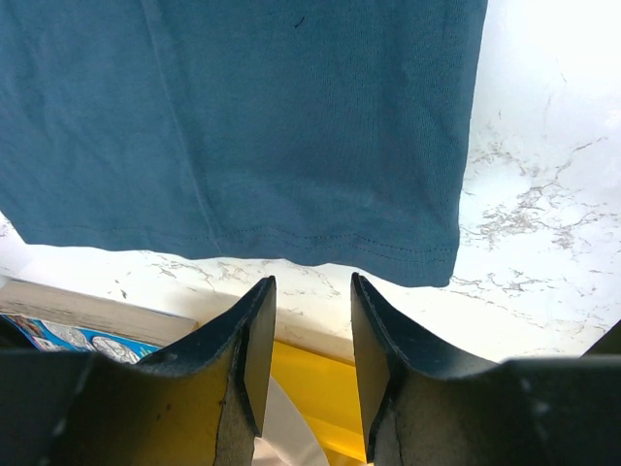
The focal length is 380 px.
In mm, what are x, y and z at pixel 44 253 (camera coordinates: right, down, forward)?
(-226, 16, 313)

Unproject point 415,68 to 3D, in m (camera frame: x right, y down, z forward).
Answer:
(0.037, -0.062, 0.140)

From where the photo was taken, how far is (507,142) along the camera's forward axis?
15.4cm

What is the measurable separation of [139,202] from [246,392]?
186 millimetres

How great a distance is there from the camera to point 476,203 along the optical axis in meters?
0.176

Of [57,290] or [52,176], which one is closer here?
[52,176]

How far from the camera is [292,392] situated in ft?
0.843

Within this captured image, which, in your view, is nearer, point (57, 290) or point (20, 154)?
point (20, 154)

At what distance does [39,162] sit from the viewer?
237mm

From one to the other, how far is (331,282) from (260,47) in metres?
0.142

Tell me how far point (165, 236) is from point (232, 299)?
0.068m

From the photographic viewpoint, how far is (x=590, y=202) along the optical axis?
161 millimetres

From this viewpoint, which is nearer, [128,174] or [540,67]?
[540,67]

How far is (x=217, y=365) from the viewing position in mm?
66

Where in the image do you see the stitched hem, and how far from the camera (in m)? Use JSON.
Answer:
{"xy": [290, 238], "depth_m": 0.212}

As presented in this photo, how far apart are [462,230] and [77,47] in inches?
8.00

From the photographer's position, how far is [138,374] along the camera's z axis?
41 millimetres

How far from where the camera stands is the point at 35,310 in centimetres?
33.2
